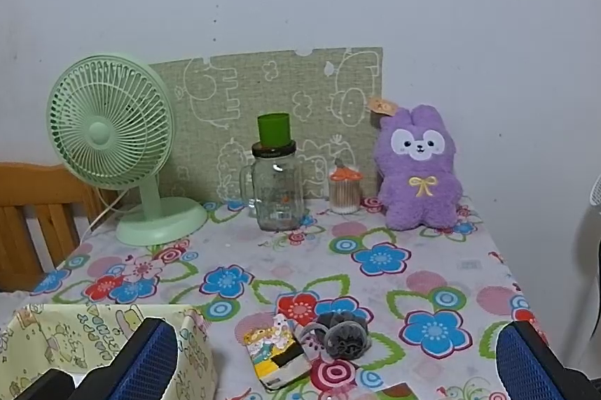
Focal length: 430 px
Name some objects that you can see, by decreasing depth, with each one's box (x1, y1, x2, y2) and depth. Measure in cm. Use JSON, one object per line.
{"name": "purple plush toy", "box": [374, 105, 462, 230], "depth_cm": 69.5}
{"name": "glass jar", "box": [240, 142, 306, 231], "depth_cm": 68.6}
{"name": "green fan", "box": [48, 54, 207, 245], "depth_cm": 55.4}
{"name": "small yellow box", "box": [243, 320, 310, 391], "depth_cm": 39.3}

